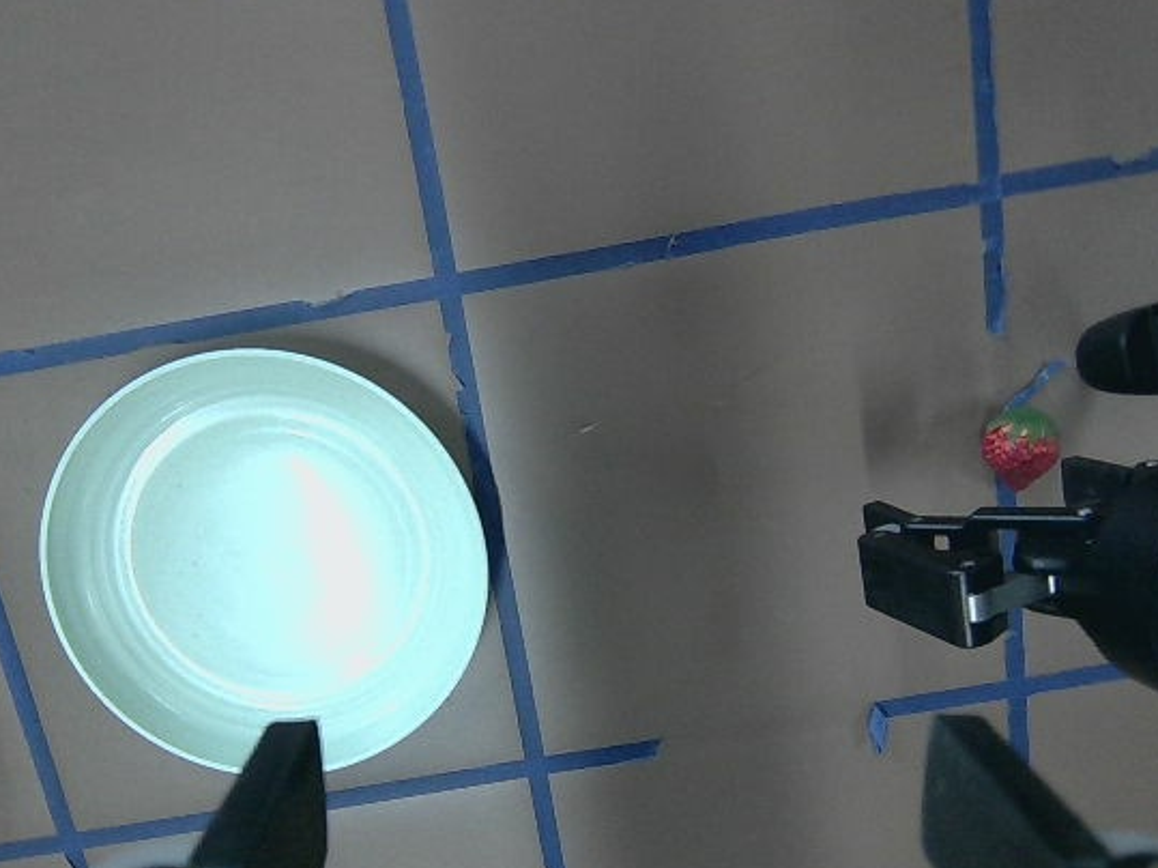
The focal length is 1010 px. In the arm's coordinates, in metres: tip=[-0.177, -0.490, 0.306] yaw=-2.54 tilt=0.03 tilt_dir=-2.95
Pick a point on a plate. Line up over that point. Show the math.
Plate: at (265, 557)
Spot straight below the gripper: (569, 439)
Offset right in the image ~ -0.141 m
Offset up in the image ~ -0.051 m
Image right, in the arm's axes = (cos(yaw), sin(yaw)) = (cos(-2.54), sin(-2.54)) = (-0.824, -0.566)
Image up, in the arm's axes = (-sin(yaw), cos(yaw)) = (0.566, -0.824)
Move = offset right * image right + offset up * image up = -0.141 * (-0.824, -0.566) + (-0.051) * (0.566, -0.824) = (0.087, 0.122) m
Goal = tip + move = (-0.177, -0.490) + (0.087, 0.122) = (-0.090, -0.368) m
Length of the move = sqrt(0.087**2 + 0.122**2) = 0.150 m
Already lined up (within 0.02 m)? 0.150 >= 0.02, so no
